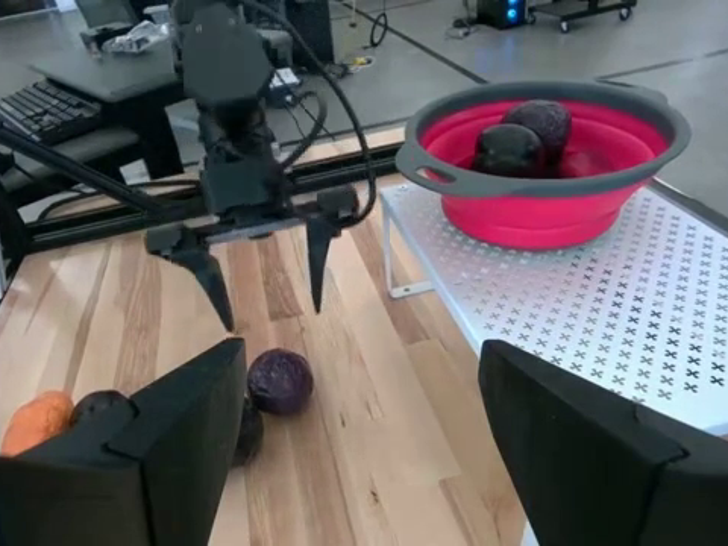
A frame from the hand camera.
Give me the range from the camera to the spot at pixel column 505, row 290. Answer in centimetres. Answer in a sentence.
I'd estimate 37.4 cm.

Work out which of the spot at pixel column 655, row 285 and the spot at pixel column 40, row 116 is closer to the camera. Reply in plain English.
The spot at pixel column 655, row 285, by the look of it.

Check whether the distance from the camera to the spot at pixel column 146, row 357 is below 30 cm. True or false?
False

